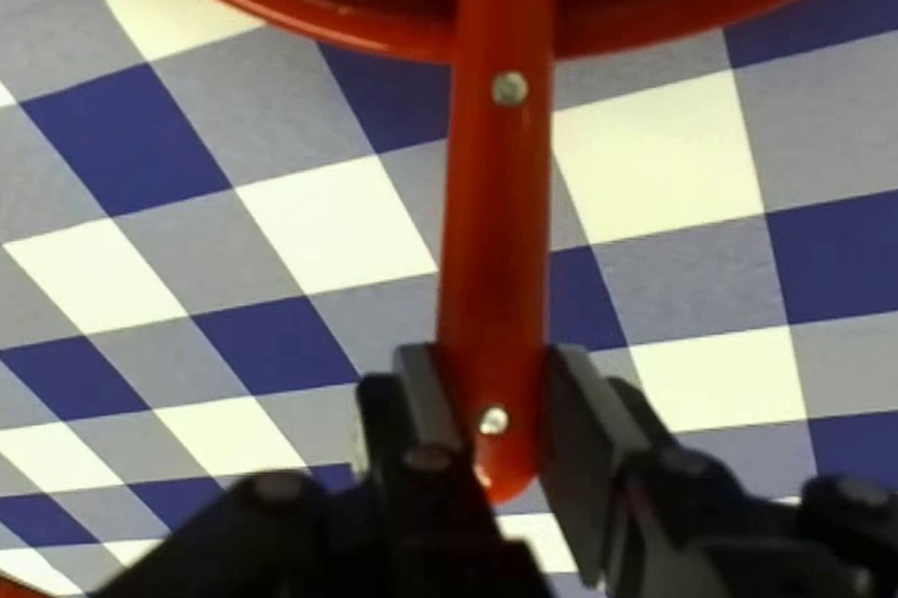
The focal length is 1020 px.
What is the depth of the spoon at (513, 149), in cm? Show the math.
Real size: about 1.5 cm
Opposite edges: (448, 148), (549, 151)
Size in the image = sqrt((549 - 448)^2 + (151 - 148)^2) = 101 px
Distance from the camera = focal length * real size / size in the image = 1020 * 1.5 / 101 = 15.1 cm
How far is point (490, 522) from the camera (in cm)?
11.2
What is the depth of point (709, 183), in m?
0.243
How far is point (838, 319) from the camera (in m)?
0.269
